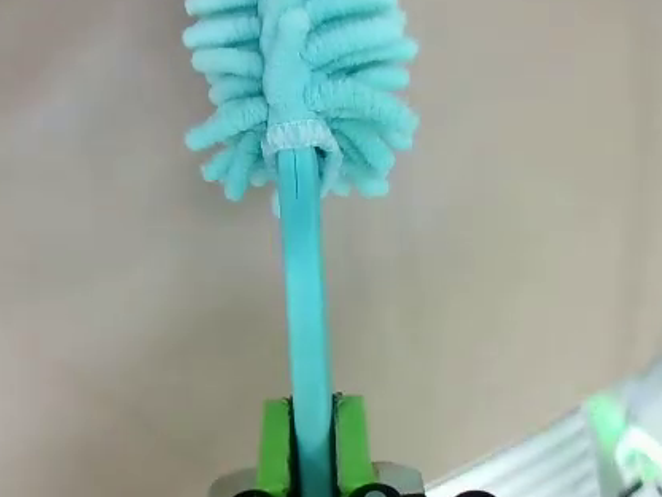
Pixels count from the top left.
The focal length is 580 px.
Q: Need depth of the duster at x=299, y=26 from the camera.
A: 12.7 cm
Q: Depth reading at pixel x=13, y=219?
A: 30.5 cm
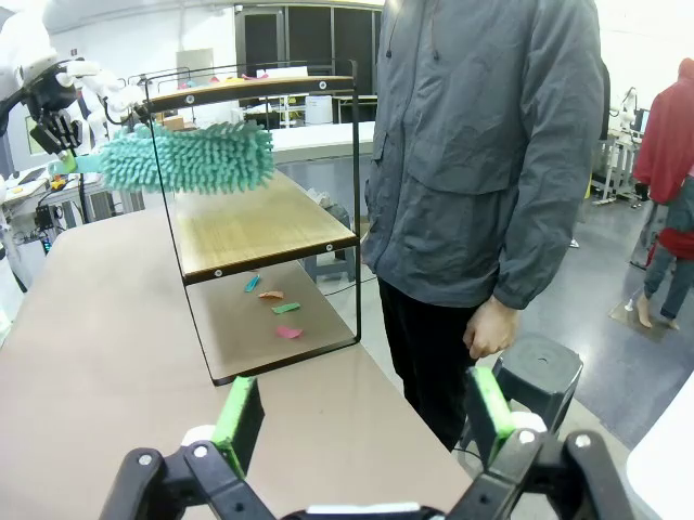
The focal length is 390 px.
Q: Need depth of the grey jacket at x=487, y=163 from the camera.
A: 51.3 cm
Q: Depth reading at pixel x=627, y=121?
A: 333.8 cm
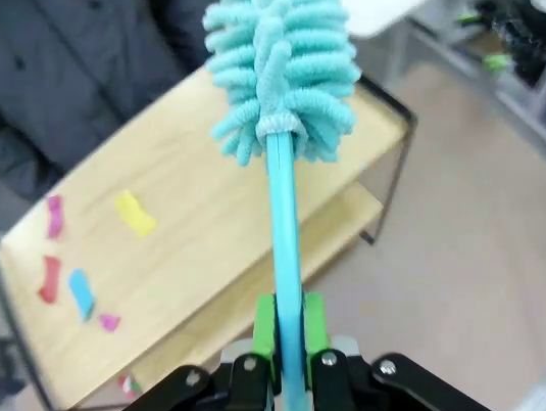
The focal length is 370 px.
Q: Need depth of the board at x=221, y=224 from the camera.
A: 29.8 cm
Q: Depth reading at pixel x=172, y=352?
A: 43.6 cm
